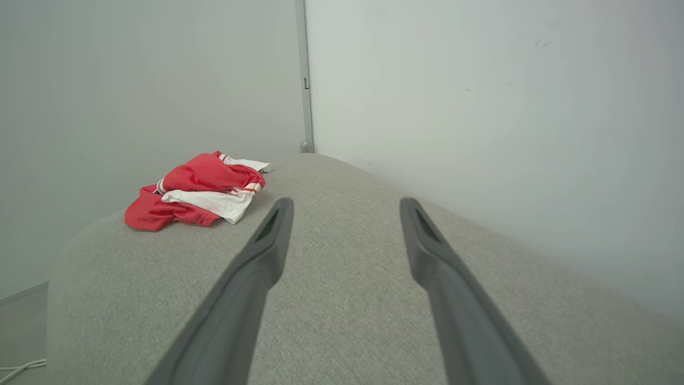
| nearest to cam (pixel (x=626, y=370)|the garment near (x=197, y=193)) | pixel (x=626, y=370) |
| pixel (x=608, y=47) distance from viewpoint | 36.5 centimeters |
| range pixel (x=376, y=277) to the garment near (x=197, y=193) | 28.6 centimeters |
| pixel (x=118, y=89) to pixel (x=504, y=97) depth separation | 11.3 centimeters |
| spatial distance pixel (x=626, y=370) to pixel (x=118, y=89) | 95.6 centimeters |
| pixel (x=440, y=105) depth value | 59.0 centimeters |
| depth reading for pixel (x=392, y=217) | 41.8 centimeters |
